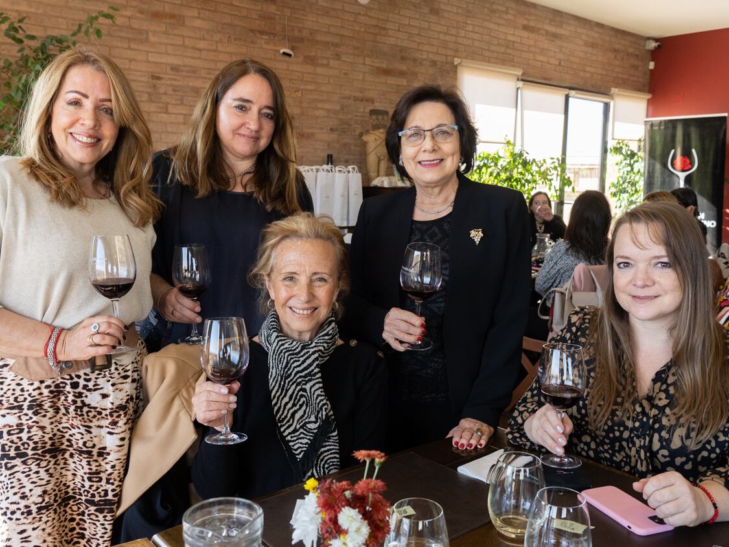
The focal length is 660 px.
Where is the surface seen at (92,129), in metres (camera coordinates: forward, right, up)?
(1.82, -0.76, 0.40)

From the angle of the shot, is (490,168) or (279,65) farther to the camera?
(490,168)

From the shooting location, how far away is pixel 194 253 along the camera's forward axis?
1992 millimetres

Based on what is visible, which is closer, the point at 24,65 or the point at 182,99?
the point at 24,65

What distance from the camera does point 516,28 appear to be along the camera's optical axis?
9.47 meters

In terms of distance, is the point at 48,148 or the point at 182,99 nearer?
the point at 48,148

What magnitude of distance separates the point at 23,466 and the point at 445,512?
1.17 metres

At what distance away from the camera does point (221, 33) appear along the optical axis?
6480 millimetres

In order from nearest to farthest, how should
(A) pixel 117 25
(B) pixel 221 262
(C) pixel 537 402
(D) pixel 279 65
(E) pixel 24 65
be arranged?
(C) pixel 537 402
(B) pixel 221 262
(E) pixel 24 65
(A) pixel 117 25
(D) pixel 279 65

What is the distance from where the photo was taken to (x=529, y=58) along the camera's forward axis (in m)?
9.72

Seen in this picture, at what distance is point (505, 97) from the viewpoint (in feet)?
30.8

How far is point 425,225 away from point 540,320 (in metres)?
2.69

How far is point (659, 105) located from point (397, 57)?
257 inches

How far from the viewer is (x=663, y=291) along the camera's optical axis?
1655 millimetres

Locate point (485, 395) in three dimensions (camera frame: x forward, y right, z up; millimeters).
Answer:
(2024, 370, -373)

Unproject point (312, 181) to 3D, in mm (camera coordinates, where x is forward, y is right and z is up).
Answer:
(7013, -564, 981)

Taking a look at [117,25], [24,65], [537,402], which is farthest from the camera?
[117,25]

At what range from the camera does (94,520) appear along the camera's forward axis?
6.11 ft

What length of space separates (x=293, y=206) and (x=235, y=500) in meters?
1.52

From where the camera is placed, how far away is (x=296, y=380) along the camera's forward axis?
1816 millimetres

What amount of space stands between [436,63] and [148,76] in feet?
13.1

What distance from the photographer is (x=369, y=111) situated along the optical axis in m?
7.83

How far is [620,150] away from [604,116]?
2.29 ft
